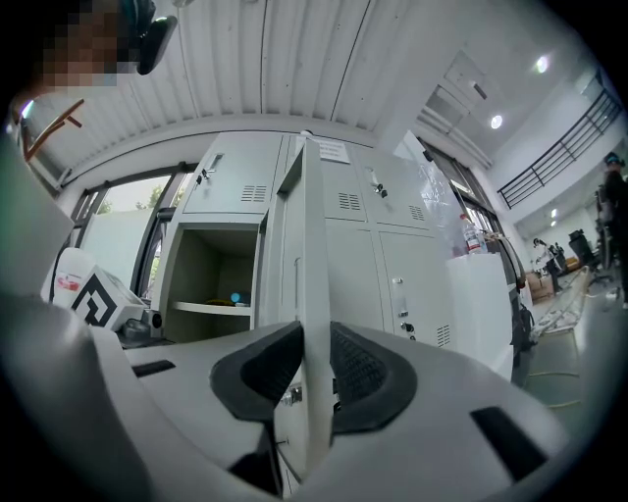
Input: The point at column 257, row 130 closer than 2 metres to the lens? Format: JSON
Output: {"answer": true}
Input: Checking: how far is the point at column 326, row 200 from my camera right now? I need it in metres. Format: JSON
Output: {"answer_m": 0.432}
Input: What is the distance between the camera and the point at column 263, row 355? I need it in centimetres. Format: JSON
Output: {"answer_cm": 6.3}
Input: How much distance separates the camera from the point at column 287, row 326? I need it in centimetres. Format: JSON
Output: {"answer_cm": 9.9}
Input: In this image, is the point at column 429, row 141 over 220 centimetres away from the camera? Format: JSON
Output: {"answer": true}
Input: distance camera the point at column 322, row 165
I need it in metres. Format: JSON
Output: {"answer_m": 0.493}
